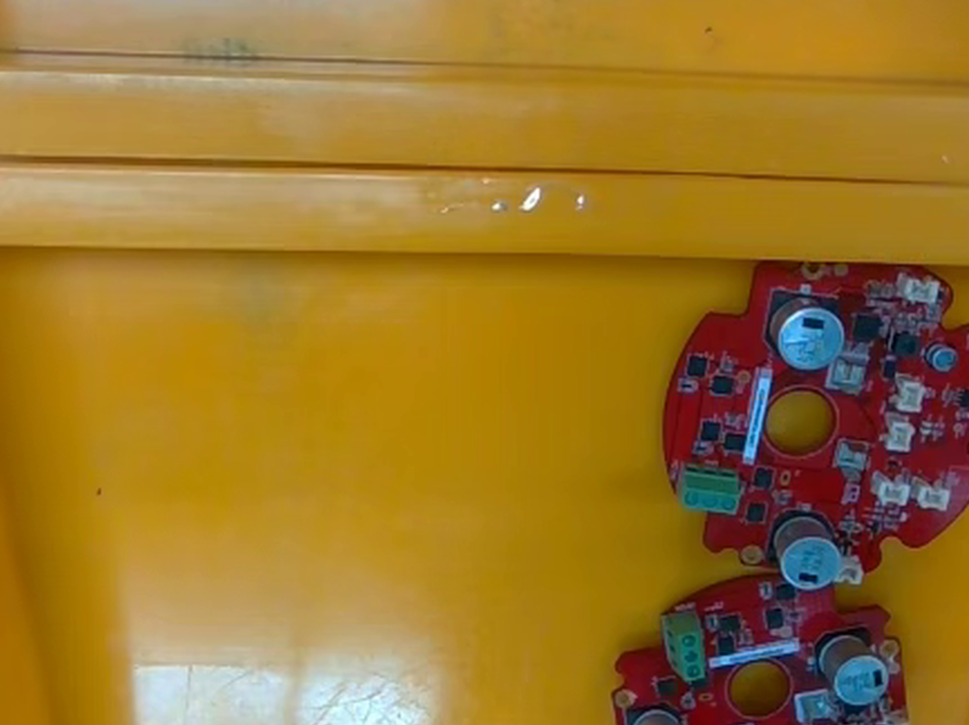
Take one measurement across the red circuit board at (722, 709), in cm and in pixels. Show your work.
Real size ≈ 9.1 cm
Opposite edges: (615, 723), (902, 688)
Apparent size = √((902 − 615)² + (723 − 688)²) = 289 px
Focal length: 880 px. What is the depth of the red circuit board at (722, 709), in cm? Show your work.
Distance from the camera = focal length × real size / apparent size = 880 × 9.1 / 289 = 27.7 cm
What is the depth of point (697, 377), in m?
0.243
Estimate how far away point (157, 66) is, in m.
0.213
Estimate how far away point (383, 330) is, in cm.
23.9
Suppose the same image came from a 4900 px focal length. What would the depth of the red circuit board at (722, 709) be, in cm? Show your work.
Distance from the camera = focal length × real size / apparent size = 4900 × 9.1 / 289 = 154.3 cm
